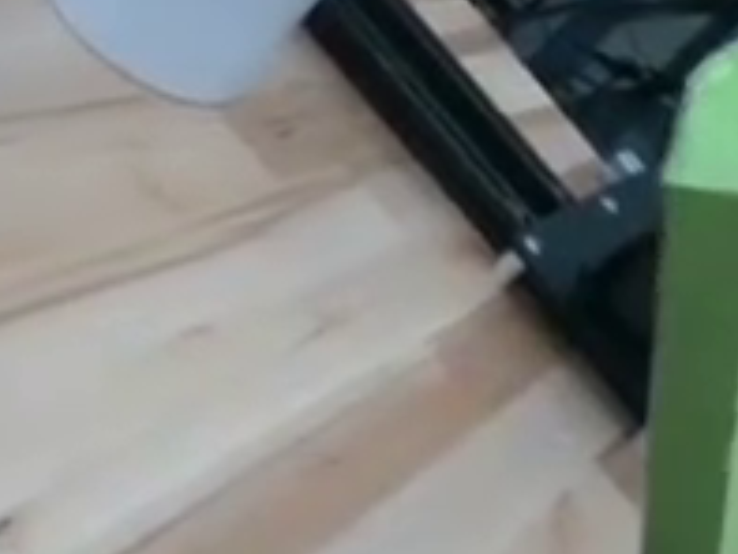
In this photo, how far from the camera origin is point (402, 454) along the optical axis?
460 mm

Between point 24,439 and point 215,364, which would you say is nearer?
point 24,439

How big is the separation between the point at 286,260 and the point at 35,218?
0.349ft

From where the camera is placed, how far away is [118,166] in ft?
1.550

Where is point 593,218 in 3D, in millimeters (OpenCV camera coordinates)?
(119, -30, 635)

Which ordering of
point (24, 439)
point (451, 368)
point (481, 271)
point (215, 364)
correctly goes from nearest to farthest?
point (24, 439), point (215, 364), point (451, 368), point (481, 271)

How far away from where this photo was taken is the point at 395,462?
0.455 meters

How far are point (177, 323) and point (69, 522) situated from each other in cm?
10.0

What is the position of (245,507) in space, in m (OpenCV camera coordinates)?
(-0.039, 0.075, 0.394)

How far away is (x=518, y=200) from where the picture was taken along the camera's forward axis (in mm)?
627

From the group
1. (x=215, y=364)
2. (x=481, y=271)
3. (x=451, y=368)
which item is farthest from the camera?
(x=481, y=271)

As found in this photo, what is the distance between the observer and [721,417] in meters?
0.084

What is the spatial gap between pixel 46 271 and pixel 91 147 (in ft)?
0.243

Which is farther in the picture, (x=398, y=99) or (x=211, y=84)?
(x=398, y=99)

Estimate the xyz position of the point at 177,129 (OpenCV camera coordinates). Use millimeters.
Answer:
(-74, -57, 513)

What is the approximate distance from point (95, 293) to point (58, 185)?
0.047 m

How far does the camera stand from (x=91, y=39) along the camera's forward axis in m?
0.511

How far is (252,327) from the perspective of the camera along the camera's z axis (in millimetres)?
457

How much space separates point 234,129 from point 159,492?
0.669 ft

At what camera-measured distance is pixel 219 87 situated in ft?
1.743

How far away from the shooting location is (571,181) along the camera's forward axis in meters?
0.708

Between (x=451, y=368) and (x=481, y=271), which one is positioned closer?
(x=451, y=368)

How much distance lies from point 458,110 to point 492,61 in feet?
0.376
